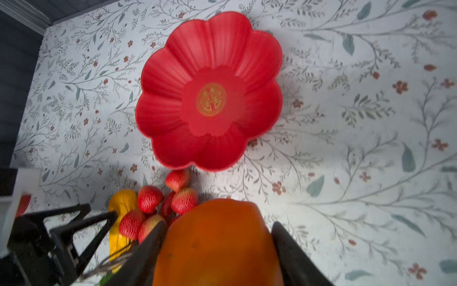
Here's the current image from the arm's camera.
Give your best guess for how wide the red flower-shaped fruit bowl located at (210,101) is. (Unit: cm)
Close to 24.2 cm.

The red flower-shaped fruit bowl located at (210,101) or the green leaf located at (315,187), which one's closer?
The green leaf is the nearer one.

